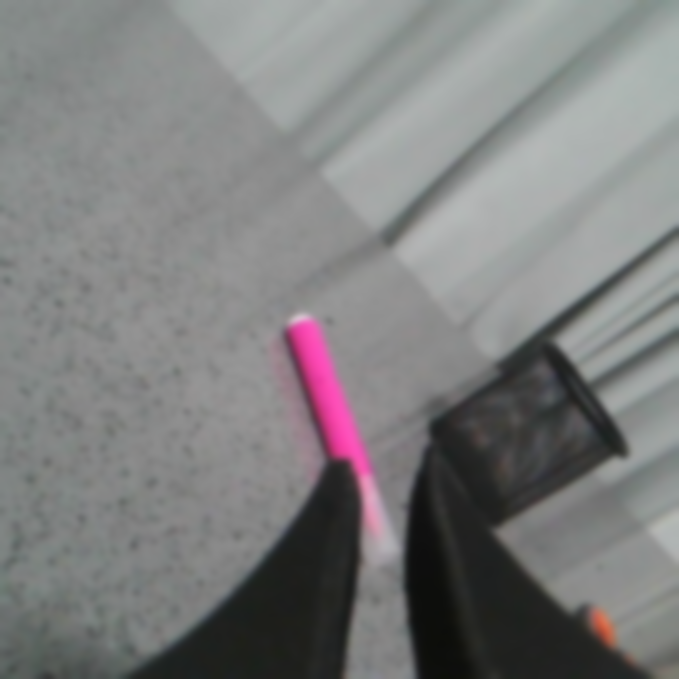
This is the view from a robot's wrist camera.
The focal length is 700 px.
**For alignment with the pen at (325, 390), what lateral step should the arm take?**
left: 0.027 metres

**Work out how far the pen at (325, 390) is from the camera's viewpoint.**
0.324 metres

